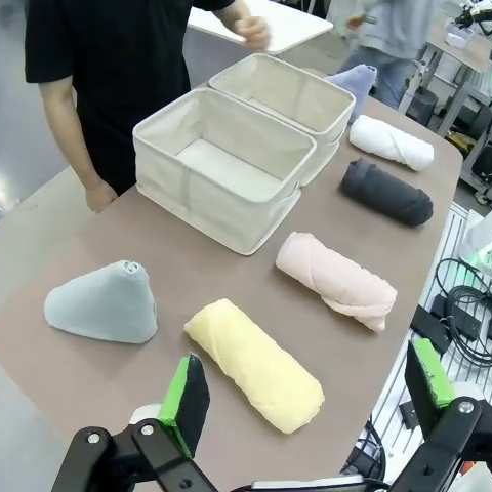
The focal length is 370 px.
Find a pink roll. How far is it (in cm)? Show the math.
Pixel: (353, 291)
Endpoints: (282, 246), (387, 313)
Size in the image = √((387 − 282)² + (313 − 246)²) = 125 px
Physical size ≈ 20.6 cm
Depth = focal length × physical size / size in the image = 370 × 20.6 / 125 = 61.0 cm
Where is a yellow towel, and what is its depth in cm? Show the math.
Pixel: (280, 388)
Endpoints: (199, 311), (311, 418)
Size in the image = √((311 − 199)² + (418 − 311)²) = 155 px
Physical size ≈ 21.4 cm
Depth = focal length × physical size / size in the image = 370 × 21.4 / 155 = 51.1 cm
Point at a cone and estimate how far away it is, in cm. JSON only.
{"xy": [105, 304], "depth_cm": 46.1}
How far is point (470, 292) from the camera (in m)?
0.895
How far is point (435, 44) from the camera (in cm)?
178.2
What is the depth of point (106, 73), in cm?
66.8
